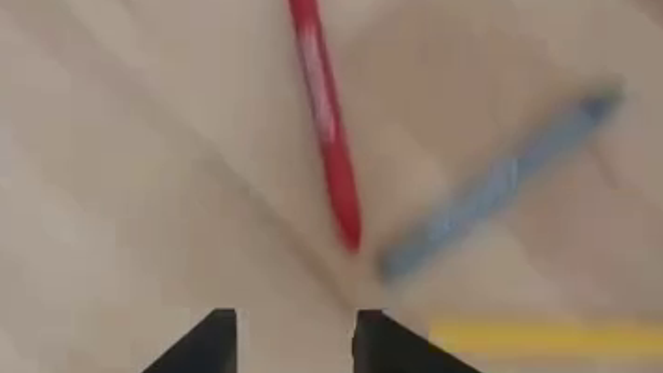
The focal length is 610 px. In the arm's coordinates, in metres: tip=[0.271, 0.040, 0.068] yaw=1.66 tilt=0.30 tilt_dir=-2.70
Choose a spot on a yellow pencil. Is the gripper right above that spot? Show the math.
Yellow pencil: at (641, 340)
Going straight down, the gripper lands at: (305, 266)
Offset right in the picture ≈ 0.103 m
Offset up in the picture ≈ -0.021 m
Picture right, in the arm's axes = (cos(yaw), sin(yaw)) = (cos(1.66), sin(1.66)) = (-0.089, 0.996)
Picture up, in the arm's axes = (-sin(yaw), cos(yaw)) = (-0.996, -0.089)
Move = offset right · picture right + offset up · picture up = 0.103 · (-0.089, 0.996) + (-0.021) · (-0.996, -0.089) = (0.012, 0.104) m
Goal = tip + move = (0.271, 0.040) + (0.012, 0.104) = (0.283, 0.144) m
Length of the move = √(0.012² + 0.104²) = 0.105 m
Lined up (within 0.02 m)? 0.105 ≥ 0.02, so no
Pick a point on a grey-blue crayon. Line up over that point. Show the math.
Grey-blue crayon: at (501, 185)
Going straight down, the gripper lands at: (305, 266)
Offset right in the picture ≈ 0.059 m
Offset up in the picture ≈ 0.026 m
Picture right, in the arm's axes = (cos(yaw), sin(yaw)) = (cos(1.66), sin(1.66)) = (-0.089, 0.996)
Picture up, in the arm's axes = (-sin(yaw), cos(yaw)) = (-0.996, -0.089)
Move = offset right · picture right + offset up · picture up = 0.059 · (-0.089, 0.996) + 0.026 · (-0.996, -0.089) = (-0.031, 0.056) m
Goal = tip + move = (0.271, 0.040) + (-0.031, 0.056) = (0.240, 0.096) m
Length of the move = √((-0.031)² + 0.056²) = 0.064 m
Lined up before moving (within 0.02 m)? 0.064 ≥ 0.02, so no
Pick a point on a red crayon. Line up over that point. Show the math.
Red crayon: at (323, 96)
Going straight down, the gripper lands at: (305, 266)
Offset right in the picture ≈ 0.005 m
Offset up in the picture ≈ 0.052 m
Picture right, in the arm's axes = (cos(yaw), sin(yaw)) = (cos(1.66), sin(1.66)) = (-0.089, 0.996)
Picture up, in the arm's axes = (-sin(yaw), cos(yaw)) = (-0.996, -0.089)
Move = offset right · picture right + offset up · picture up = 0.005 · (-0.089, 0.996) + 0.052 · (-0.996, -0.089) = (-0.052, 0.000) m
Goal = tip + move = (0.271, 0.040) + (-0.052, 0.000) = (0.219, 0.040) m
Length of the move = √((-0.052)² + 0.000²) = 0.052 m
Lined up before moving (within 0.02 m)? 0.052 ≥ 0.02, so no
